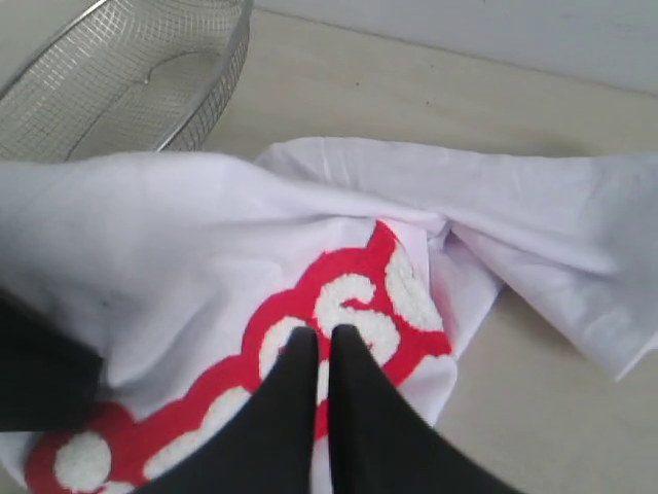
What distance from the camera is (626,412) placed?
0.221 meters

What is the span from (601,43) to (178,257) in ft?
0.908

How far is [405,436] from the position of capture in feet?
0.240

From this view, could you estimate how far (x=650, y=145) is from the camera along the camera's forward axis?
0.292 m

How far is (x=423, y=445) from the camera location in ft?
0.234

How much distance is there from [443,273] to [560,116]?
0.435ft

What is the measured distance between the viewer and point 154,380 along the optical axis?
0.599 ft

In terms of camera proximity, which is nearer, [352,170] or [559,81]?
[352,170]

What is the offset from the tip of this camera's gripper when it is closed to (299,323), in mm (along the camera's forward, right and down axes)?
(99, -11, 11)

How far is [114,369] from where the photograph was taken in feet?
0.598

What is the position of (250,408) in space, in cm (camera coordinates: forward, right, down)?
(8.0, -1.2, 2.9)

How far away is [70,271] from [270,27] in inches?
14.60

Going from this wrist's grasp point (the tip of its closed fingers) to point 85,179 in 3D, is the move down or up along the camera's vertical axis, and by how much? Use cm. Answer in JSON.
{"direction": "up", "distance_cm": 4.7}

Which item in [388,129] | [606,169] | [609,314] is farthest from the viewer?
[388,129]

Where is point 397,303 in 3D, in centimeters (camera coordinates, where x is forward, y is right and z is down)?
(22.9, 3.2, 3.5)

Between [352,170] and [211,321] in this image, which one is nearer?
[211,321]

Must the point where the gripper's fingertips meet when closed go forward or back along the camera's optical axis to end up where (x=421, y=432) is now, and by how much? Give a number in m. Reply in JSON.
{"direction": "back", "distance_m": 0.045}

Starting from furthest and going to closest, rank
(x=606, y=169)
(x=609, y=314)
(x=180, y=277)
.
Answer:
1. (x=606, y=169)
2. (x=609, y=314)
3. (x=180, y=277)

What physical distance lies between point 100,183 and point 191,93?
0.976 ft

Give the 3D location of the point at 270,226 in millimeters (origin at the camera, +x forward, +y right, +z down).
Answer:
(212, -24, 1)

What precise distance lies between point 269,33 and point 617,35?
0.293 meters

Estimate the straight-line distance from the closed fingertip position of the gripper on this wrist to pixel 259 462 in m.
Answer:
0.056

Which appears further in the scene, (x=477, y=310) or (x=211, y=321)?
(x=477, y=310)

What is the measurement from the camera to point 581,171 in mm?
291

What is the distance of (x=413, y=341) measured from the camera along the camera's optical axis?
230 mm

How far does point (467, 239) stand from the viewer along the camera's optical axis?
272mm

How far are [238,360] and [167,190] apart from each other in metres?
0.070
